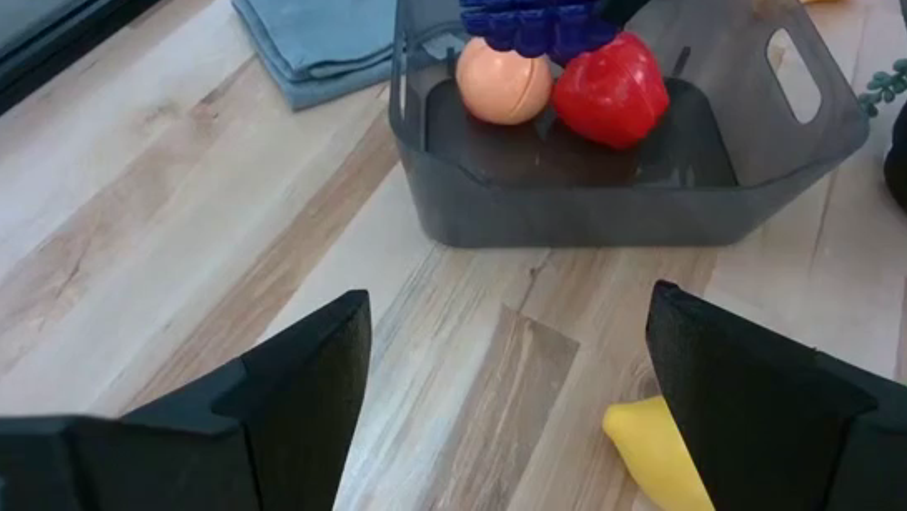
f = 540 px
Prompt: In the photo, does the blue cloth at column 323, row 14 need to be moved right or left to come in line with the stationary gripper?
Response: right

Prompt: With respect to the red pepper at column 609, row 89, what is the relative position of the blue cloth at column 323, row 14 along the camera's left/right, up/down and forward/back axes? In inches, please.
Response: 7 to the left; 3 up; 3 forward

